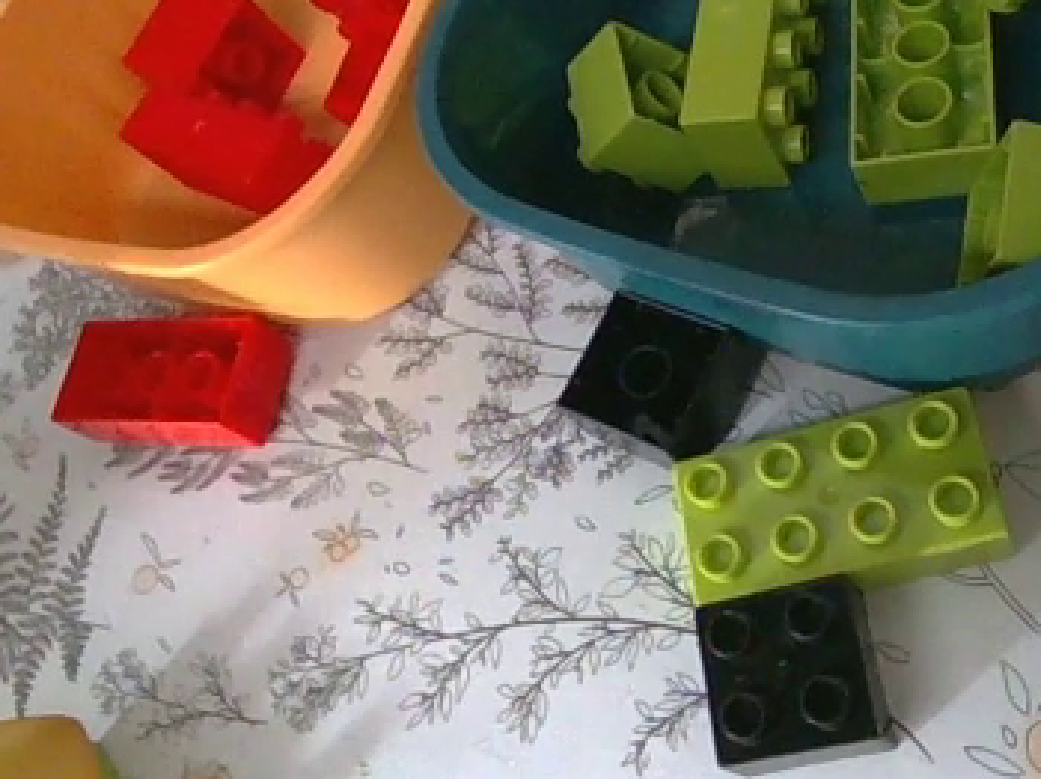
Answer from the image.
Should the camera pan left to bring the orange tub near (245, 242) to the centre of the shot?
yes
From the point of view of a person staring straight into this camera, is the orange tub near (245, 242) toward their right or left?
right
After mirroring the image top-to-bottom, is the loose red brick near (176, 376) on the left or right side?
left
To shove the teal tub near (929, 313) toward the middle of the image, which side of it do you press on, left or right?
right
As a diptych made by cutting this image in two, which panel omits the part of the teal tub near (929, 313), left or right?
left
